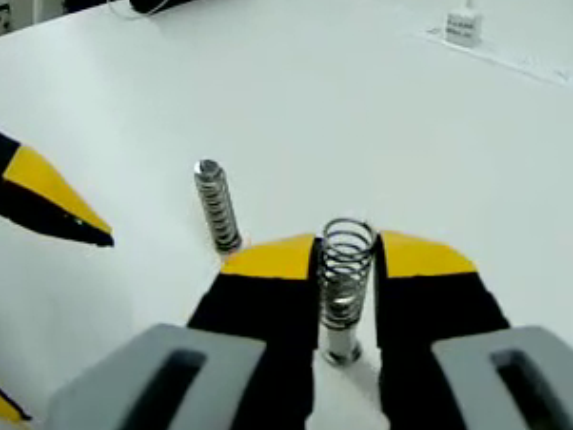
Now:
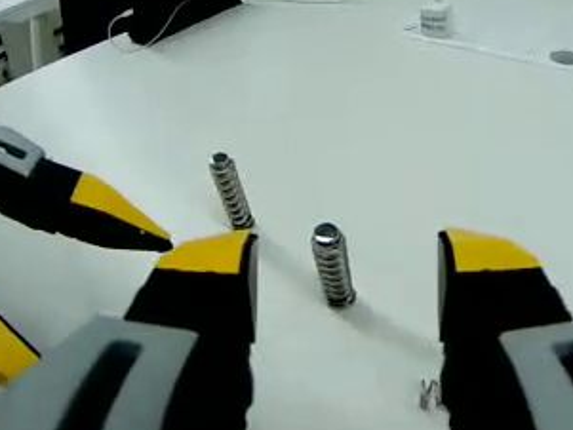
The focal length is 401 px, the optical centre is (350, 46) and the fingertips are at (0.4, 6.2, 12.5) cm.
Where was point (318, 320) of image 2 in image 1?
[323, 374]
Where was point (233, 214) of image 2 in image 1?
[218, 229]
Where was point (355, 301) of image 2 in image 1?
[358, 358]
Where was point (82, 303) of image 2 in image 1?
[38, 295]
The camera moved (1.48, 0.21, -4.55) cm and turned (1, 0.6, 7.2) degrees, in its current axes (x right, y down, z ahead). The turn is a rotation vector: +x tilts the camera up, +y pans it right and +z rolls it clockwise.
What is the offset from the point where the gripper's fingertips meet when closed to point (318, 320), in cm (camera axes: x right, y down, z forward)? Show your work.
Match in image 1: (323, 374)
Lens distortion: too large to triangulate
Depth ~ 17.1 cm
Right of the camera ~ -1.6 cm
Down from the camera ~ 14.1 cm
Offset = (right, down, depth) - fingertips = (-1.6, 14.1, 17.1) - (0.4, 6.2, 12.5) = (-2.0, 7.9, 4.6) cm
Would the fingertips close on that exact spot? no
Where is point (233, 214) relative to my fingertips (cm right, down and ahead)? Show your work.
Match in image 1: (218, 229)
Lens distortion: too large to triangulate
Depth ~ 23.1 cm
Right of the camera ~ -7.4 cm
Down from the camera ~ 10.7 cm
Offset = (right, down, depth) - fingertips = (-7.4, 10.7, 23.1) - (0.4, 6.2, 12.5) = (-7.8, 4.5, 10.6) cm
Would the fingertips close on that exact spot? no
